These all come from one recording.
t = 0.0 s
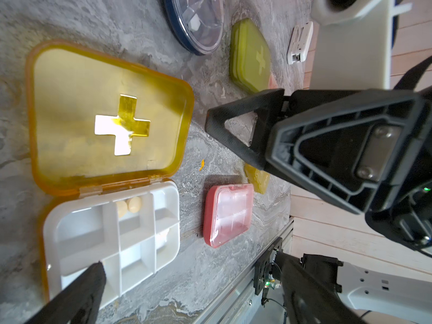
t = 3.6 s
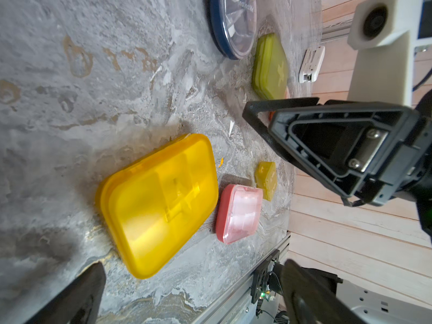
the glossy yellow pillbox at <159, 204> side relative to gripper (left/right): left
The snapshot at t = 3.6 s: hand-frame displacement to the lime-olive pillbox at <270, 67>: 10.4 cm to the right / 8.8 cm up / 20.8 cm forward
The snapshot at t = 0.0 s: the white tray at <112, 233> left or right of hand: left
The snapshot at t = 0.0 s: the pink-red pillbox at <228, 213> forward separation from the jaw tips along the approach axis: 10.6 cm
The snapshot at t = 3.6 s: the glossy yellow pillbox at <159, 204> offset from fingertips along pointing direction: 3.2 cm
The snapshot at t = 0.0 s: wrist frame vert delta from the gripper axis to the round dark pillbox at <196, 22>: 12.0 cm up
